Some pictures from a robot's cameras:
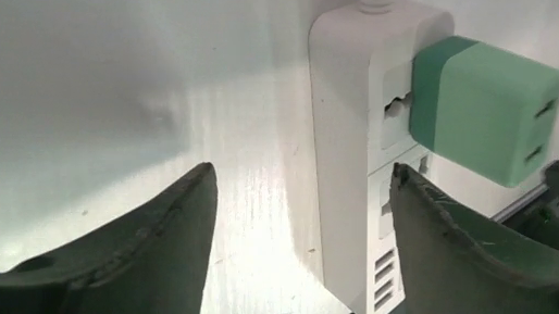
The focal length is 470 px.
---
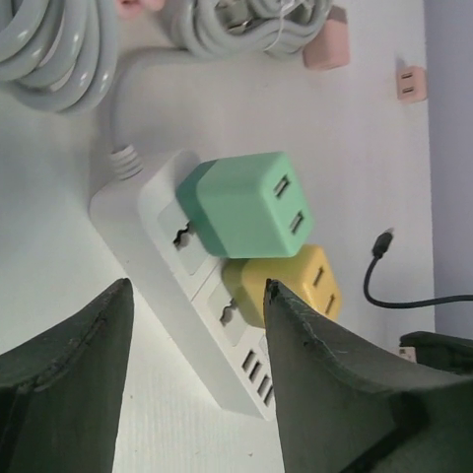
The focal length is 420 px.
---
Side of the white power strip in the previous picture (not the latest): right.
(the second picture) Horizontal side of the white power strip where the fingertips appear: right
